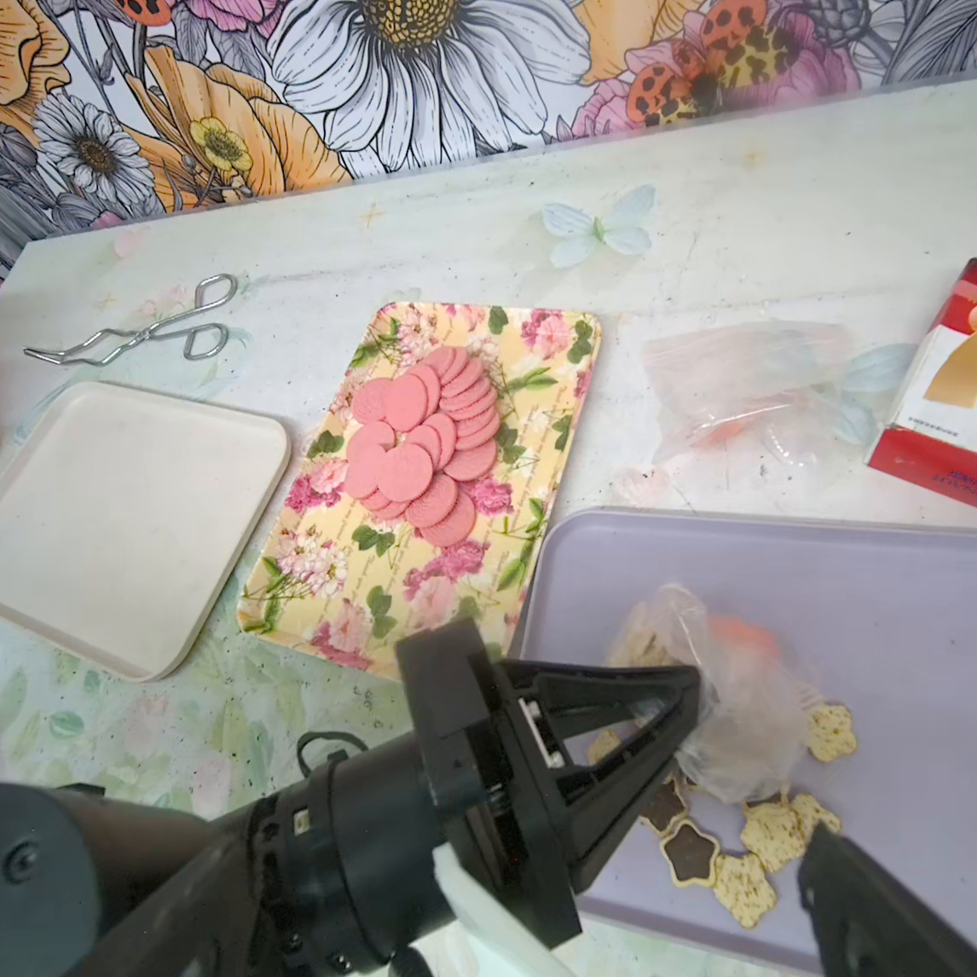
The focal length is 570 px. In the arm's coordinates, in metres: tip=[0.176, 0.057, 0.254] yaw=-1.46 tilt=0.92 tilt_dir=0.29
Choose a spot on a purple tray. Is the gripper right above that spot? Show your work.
Purple tray: at (968, 637)
Going straight down, the gripper lands at: (604, 844)
Error right in the picture ≈ 0.185 m
Error up in the picture ≈ 0.092 m
Picture right, in the arm's axes = (cos(yaw), sin(yaw)) = (cos(-1.46), sin(-1.46)) = (0.111, -0.994)
Picture up, in the arm's axes = (-sin(yaw), cos(yaw)) = (0.994, 0.111)
Move = error right × picture right + error up × picture up = 0.185 × (0.111, -0.994) + 0.092 × (0.994, 0.111) = (0.112, -0.174) m
Goal = tip + move = (0.176, 0.057) + (0.112, -0.174) = (0.288, -0.117) m
Length of the move = √(0.112² + (-0.174)²) = 0.207 m
Lined up (within 0.02 m)? 0.207 ≥ 0.02, so no
